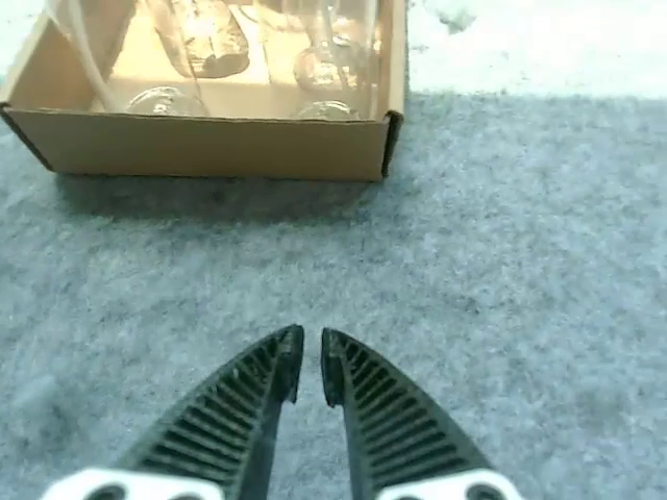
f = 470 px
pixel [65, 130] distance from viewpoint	18.3 cm.
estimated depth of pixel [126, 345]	17.5 cm.
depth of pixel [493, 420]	16.1 cm.
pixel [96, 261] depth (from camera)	19.2 cm.
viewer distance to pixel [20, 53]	18.7 cm.
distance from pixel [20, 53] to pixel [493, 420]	22.8 cm.
